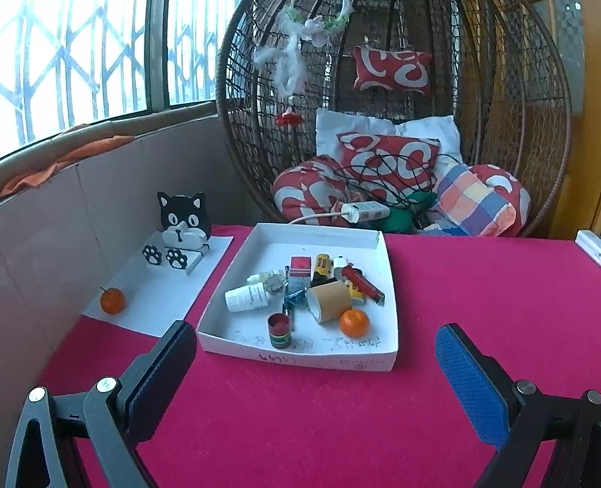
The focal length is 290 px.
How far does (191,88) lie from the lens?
1095mm

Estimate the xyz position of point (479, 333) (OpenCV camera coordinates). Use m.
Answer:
(0.265, 0.133, 0.354)

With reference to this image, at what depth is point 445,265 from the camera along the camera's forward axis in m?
0.507

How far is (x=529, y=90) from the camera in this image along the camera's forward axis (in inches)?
24.07

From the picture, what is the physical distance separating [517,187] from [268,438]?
0.750 meters

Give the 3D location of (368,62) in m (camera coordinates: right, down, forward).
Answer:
(0.250, -0.690, 0.915)

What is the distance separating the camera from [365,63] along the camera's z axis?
3.021ft

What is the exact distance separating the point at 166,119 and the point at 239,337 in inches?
23.88

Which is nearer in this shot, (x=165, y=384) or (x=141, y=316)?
(x=165, y=384)

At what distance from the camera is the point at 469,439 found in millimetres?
221

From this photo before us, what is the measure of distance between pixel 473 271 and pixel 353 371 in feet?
1.087

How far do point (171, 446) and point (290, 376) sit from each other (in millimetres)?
169

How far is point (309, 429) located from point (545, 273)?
56.2 cm

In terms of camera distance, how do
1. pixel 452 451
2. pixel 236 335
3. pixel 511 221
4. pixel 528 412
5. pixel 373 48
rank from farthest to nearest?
pixel 373 48 > pixel 511 221 > pixel 236 335 > pixel 452 451 > pixel 528 412

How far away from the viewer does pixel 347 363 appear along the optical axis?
12.49 inches

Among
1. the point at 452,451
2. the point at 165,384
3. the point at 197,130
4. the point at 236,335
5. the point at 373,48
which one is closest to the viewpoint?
the point at 165,384

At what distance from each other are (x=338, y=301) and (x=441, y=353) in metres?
0.286

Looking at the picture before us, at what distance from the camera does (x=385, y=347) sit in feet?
1.163

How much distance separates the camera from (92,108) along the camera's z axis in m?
0.569

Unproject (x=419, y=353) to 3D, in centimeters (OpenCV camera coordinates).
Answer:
(15.6, 14.6, 34.1)

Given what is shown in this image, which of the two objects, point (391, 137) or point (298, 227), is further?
point (391, 137)

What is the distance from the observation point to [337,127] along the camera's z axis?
3.316ft

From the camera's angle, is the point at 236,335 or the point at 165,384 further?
the point at 236,335
